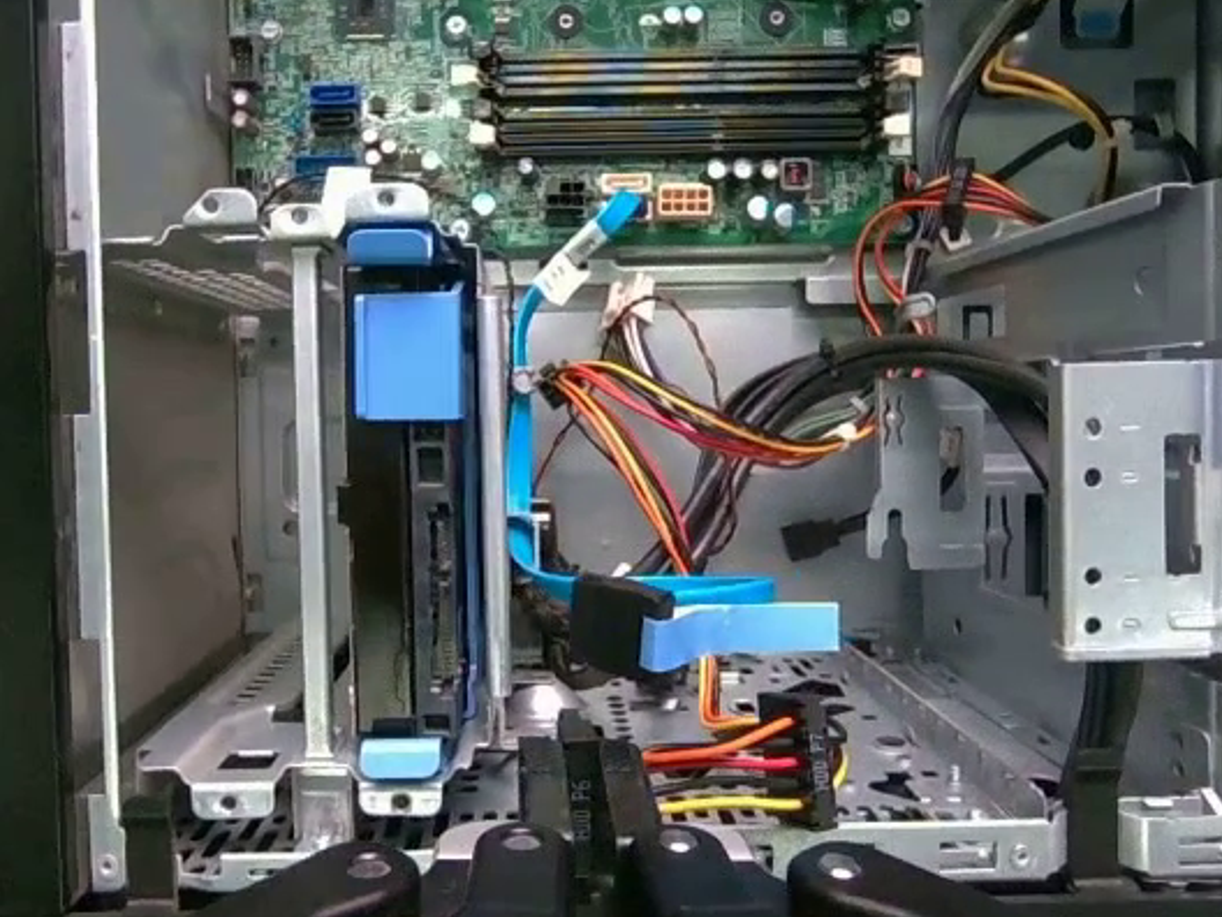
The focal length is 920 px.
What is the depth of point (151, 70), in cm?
26.7
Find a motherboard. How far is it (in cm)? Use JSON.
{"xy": [540, 38], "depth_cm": 32.6}
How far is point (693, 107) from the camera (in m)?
0.323
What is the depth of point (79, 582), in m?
0.180
